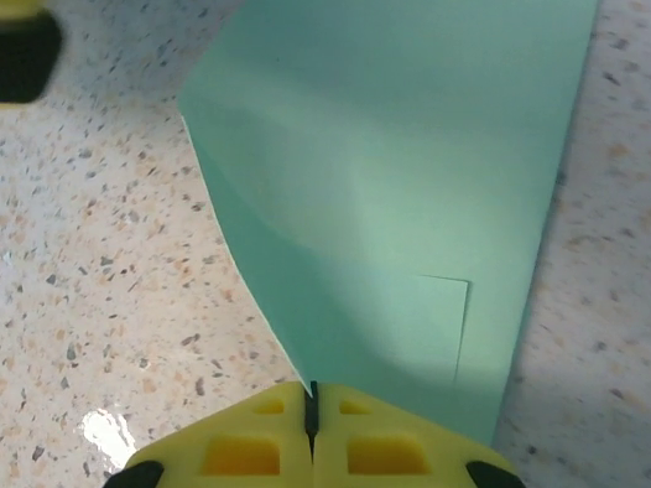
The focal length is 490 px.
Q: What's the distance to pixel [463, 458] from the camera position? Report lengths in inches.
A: Estimated at 2.5in.
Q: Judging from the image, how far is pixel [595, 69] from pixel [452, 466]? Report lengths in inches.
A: About 4.0in.
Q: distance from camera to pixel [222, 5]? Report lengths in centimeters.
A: It's roughly 15.3cm from the lens.
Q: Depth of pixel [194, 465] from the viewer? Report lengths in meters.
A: Roughly 0.064m.
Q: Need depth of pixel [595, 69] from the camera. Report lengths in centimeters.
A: 11.8cm.
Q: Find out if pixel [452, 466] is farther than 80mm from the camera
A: No.
